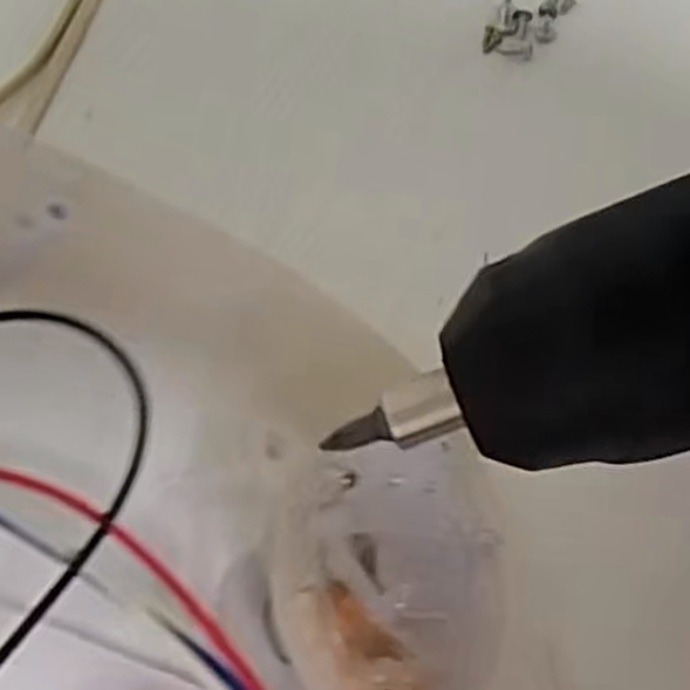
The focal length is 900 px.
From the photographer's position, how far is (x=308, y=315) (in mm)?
208

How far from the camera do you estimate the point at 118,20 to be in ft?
1.065

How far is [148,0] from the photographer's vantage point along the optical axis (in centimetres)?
32.9

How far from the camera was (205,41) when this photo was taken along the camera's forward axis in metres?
0.325

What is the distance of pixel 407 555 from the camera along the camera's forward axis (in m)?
0.178

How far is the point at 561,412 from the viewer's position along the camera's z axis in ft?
0.471

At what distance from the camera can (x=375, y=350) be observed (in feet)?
0.708

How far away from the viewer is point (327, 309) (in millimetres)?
208

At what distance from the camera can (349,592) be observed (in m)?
0.168

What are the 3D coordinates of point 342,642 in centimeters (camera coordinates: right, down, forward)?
(0.1, 4.7, 16.4)

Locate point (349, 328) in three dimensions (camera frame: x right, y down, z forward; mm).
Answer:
(2, -5, 212)

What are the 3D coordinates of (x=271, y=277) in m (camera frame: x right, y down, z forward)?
(-0.015, -0.016, 0.201)
